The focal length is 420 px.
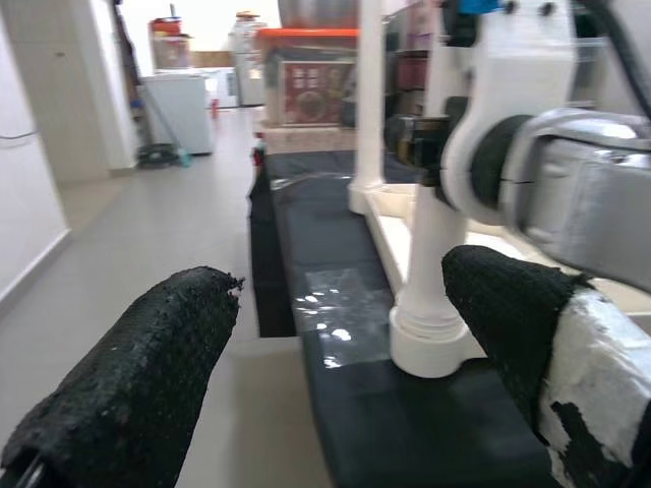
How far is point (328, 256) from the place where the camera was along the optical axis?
481mm

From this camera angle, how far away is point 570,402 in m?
0.065

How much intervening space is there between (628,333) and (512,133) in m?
0.139

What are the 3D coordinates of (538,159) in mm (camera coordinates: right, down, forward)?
(83, -33, 165)

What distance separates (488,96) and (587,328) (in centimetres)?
15.1

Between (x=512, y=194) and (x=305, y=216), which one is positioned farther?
(x=305, y=216)

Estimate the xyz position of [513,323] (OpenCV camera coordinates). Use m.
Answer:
(0.034, 0.015, 0.077)

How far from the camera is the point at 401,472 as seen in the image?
0.755ft

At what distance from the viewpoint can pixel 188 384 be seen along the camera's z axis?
0.075m

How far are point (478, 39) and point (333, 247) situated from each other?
335mm

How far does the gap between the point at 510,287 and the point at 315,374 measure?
24.7cm

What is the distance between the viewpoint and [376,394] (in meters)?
0.285

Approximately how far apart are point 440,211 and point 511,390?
18.3 centimetres

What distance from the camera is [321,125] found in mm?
1268

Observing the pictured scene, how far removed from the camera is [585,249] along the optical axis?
0.474 feet

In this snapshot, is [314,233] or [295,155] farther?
[295,155]

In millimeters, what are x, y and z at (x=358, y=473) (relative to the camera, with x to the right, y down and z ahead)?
(16, 129, 230)

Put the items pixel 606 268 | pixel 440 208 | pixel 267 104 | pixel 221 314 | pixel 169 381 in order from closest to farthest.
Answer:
pixel 169 381
pixel 221 314
pixel 606 268
pixel 440 208
pixel 267 104

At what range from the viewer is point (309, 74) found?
1.202m

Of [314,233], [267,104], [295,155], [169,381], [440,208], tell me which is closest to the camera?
[169,381]

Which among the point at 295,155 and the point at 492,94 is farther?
the point at 295,155

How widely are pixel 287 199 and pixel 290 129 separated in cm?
63.8

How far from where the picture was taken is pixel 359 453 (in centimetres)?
24.2
